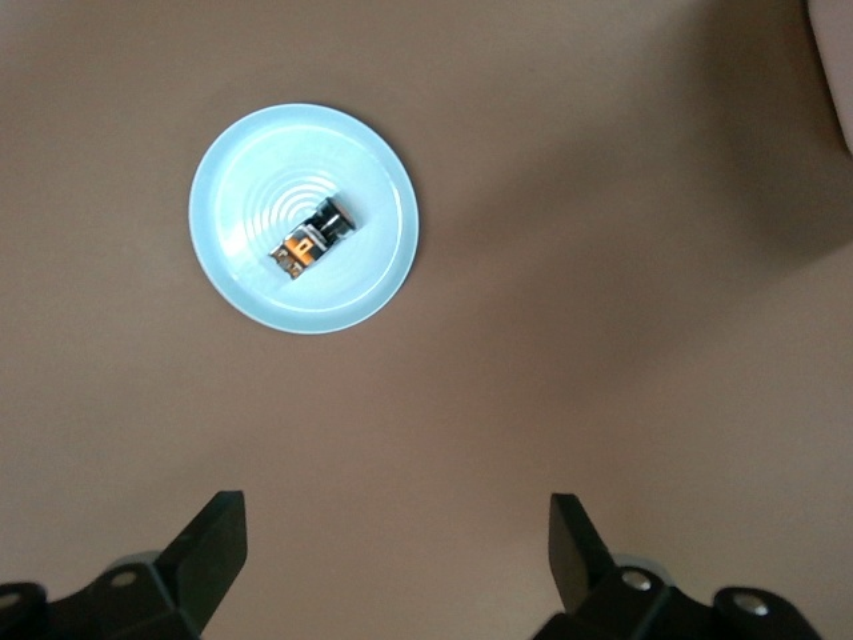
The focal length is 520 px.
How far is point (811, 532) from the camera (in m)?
0.566
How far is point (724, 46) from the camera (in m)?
0.415
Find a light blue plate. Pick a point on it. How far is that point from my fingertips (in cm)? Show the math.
Where the fingertips would meet: at (398, 521), depth ≈ 16.4 cm
Light blue plate: at (288, 156), depth ≈ 41.5 cm
Ahead = object depth - fingertip depth = 41.5 - 16.4 = 25.1 cm
Right of the fingertips ≈ -10.4 cm
Down from the fingertips ≈ -19.9 cm
Total distance = √(ahead² + right² + down²) = √(25.1² + (-10.4)² + (-19.9)²) = 33.7 cm
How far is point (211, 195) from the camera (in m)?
0.416
